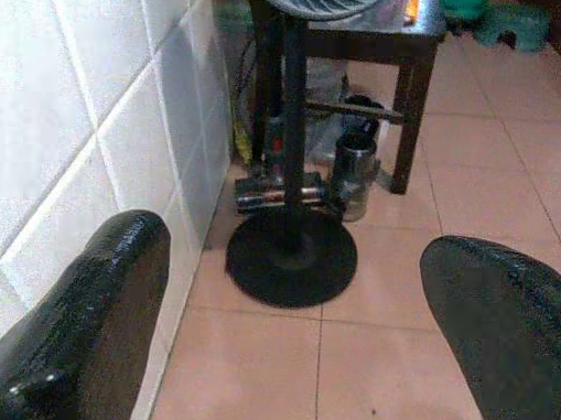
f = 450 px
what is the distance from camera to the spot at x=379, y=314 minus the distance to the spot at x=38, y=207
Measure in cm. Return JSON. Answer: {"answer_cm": 48.7}
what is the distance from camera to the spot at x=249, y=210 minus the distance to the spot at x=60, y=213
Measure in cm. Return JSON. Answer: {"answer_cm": 62.0}
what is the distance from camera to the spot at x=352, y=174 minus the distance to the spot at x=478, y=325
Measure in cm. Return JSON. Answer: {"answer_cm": 88.3}
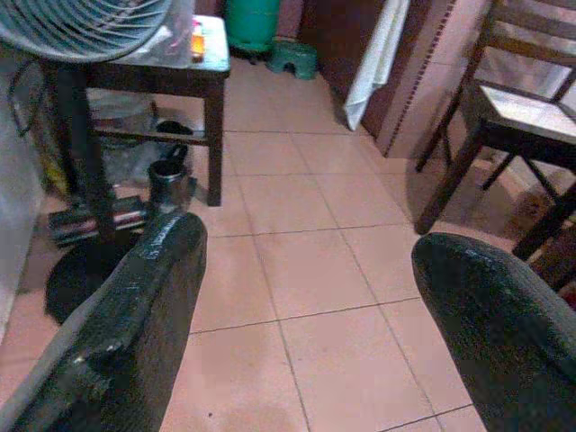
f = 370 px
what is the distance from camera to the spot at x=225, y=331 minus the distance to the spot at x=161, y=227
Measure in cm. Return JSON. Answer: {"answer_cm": 73.5}
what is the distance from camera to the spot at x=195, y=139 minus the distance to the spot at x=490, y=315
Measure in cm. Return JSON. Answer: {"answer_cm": 84.6}
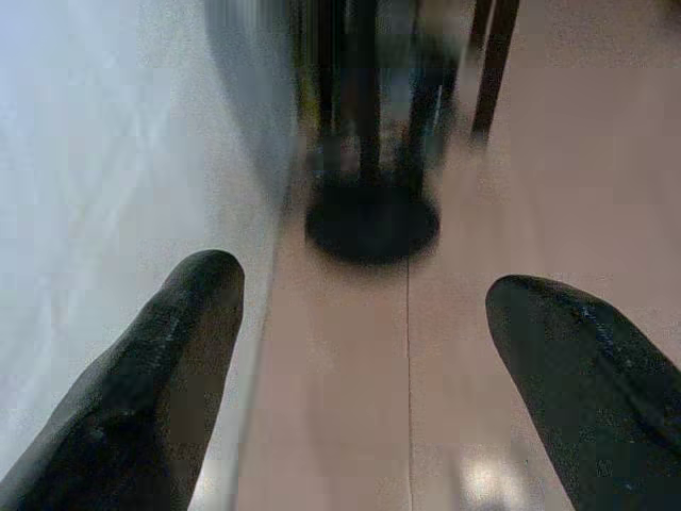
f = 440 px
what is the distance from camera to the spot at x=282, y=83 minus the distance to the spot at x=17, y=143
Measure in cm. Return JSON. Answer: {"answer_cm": 61.5}
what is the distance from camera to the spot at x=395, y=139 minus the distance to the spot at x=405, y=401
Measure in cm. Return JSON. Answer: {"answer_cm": 20.6}
